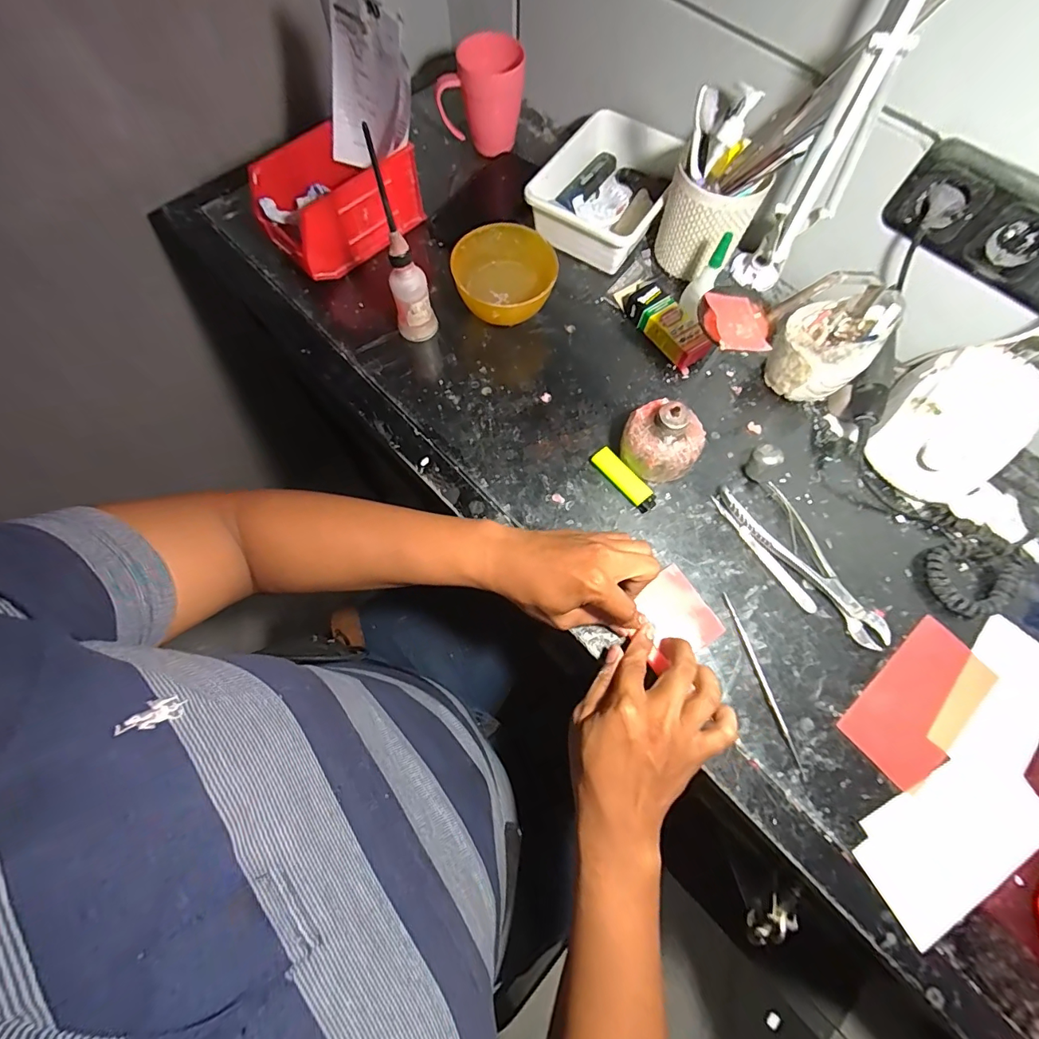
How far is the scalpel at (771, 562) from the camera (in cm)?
45.9
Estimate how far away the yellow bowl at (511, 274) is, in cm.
52.6
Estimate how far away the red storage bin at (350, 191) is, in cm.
54.7
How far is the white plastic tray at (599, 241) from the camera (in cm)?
57.9
